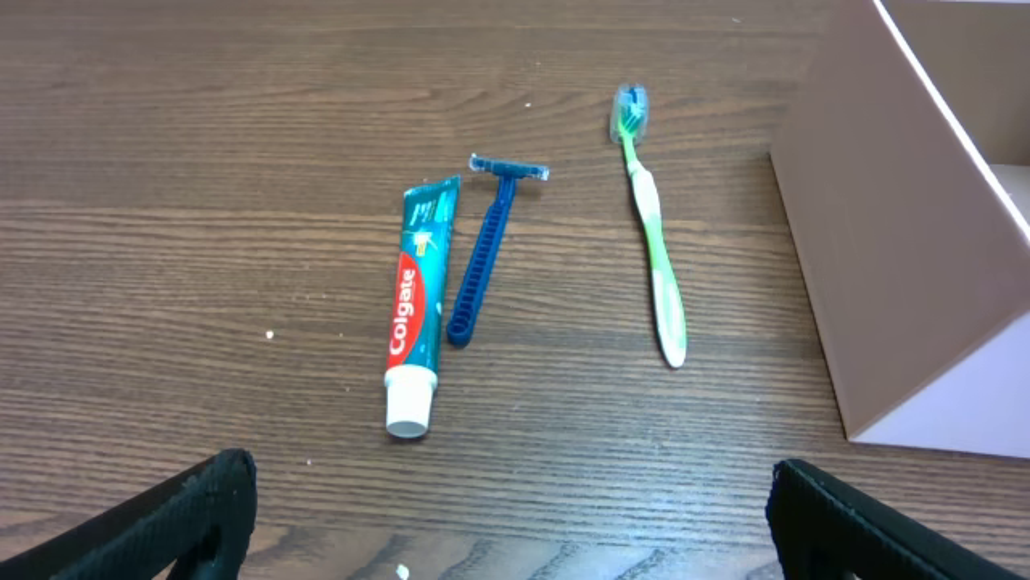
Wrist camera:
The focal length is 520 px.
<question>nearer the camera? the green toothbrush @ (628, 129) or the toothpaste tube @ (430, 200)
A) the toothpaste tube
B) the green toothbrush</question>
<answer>A)</answer>
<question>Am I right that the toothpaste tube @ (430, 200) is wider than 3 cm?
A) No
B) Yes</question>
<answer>A)</answer>
